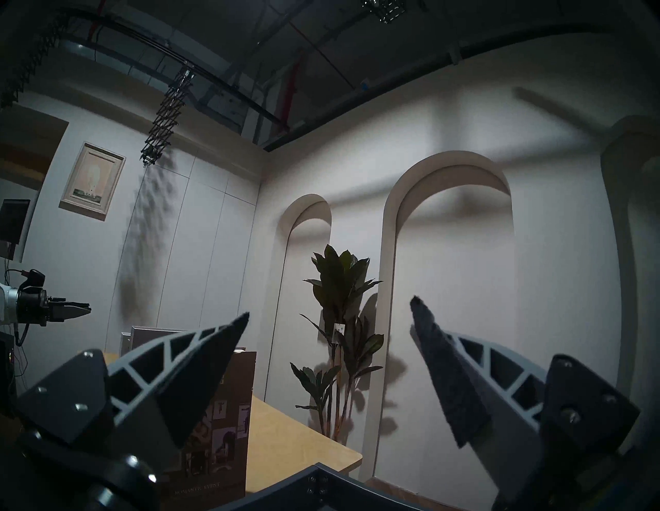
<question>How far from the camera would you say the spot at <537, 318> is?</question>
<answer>1.033 m.</answer>
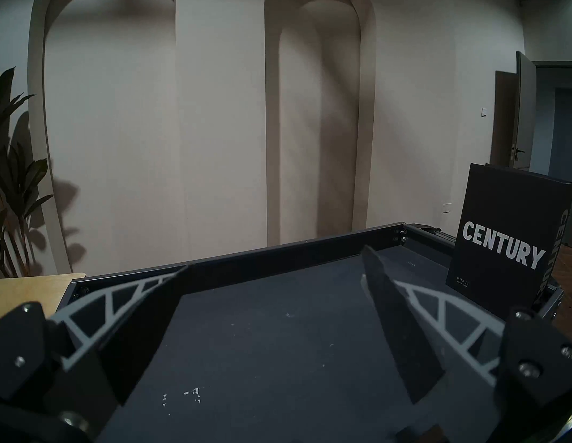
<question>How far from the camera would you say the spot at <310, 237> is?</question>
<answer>2.091 m.</answer>
